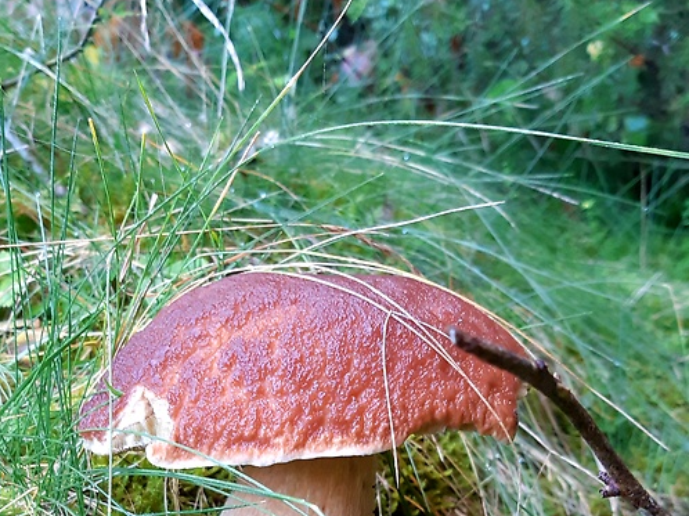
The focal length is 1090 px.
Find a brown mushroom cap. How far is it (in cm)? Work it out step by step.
Pixel: (299, 371)
Edges: (87, 400), (519, 350)
Size in the image = sqrt((519 - 87)^2 + (400 - 350)^2) = 435 px
Actual size ≈ 12.6 cm
Depth = focal length * actual size / size in the image = 1090 * 12.6 / 435 = 31.6 cm
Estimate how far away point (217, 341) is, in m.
0.320
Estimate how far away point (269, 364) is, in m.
0.312
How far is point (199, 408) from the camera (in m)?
0.312
